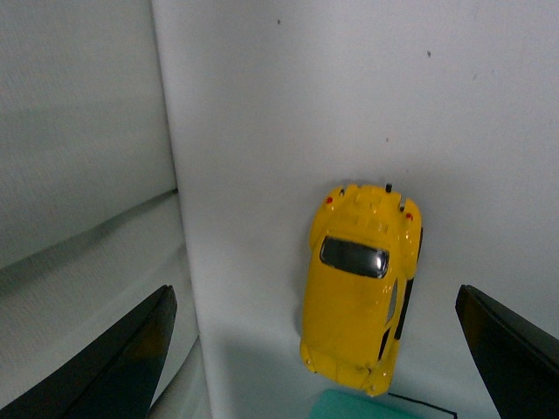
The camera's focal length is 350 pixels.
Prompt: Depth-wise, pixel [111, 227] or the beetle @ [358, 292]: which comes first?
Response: beetle @ [358, 292]

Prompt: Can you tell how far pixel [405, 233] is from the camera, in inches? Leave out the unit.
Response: 5.2

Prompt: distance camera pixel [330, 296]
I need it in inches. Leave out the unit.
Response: 5.4

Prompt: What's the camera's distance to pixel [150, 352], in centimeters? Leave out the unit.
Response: 8.3

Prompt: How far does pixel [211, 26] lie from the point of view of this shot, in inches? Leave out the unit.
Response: 6.1

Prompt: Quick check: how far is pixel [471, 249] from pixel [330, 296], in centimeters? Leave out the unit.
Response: 6.3

